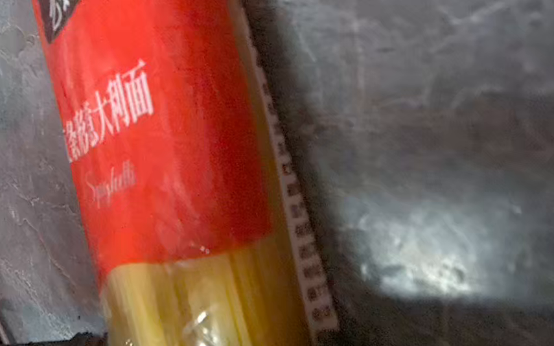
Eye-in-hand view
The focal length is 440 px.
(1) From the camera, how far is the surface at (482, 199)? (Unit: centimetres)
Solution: Roughly 8.3 cm
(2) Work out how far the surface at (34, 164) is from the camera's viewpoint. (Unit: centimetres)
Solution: Roughly 22.2 cm
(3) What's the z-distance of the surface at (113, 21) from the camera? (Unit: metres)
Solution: Roughly 0.094 m
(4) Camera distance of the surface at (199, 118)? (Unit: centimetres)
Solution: Roughly 8.9 cm
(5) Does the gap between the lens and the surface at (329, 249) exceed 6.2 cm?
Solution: Yes
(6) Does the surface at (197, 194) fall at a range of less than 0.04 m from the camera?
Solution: No
